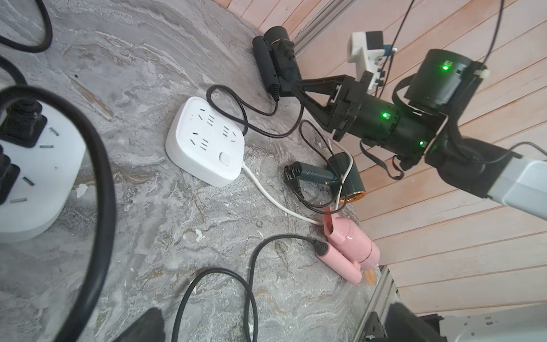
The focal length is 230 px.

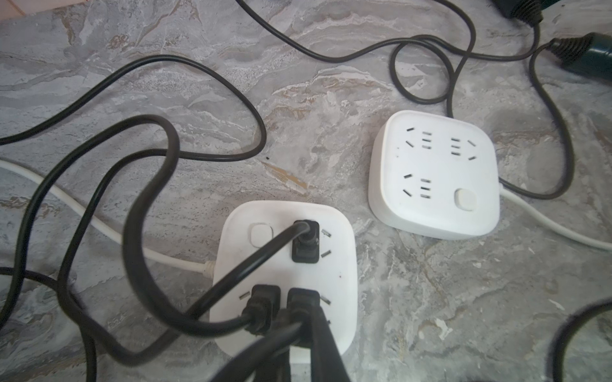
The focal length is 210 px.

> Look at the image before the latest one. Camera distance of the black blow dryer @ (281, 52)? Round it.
Somewhere near 54 cm.
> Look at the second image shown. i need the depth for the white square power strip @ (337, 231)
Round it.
Somewhere near 15 cm.
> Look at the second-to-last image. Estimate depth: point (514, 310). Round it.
32 cm or so.
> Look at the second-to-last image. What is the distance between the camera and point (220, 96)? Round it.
It's about 39 cm away.
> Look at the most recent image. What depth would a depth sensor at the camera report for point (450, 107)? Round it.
The depth is 22 cm.
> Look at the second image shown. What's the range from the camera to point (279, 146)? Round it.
I'd say 20 cm.
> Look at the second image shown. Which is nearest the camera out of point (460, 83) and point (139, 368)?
Point (139, 368) is closer to the camera.
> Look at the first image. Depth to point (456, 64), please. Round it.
I'd say 27 cm.
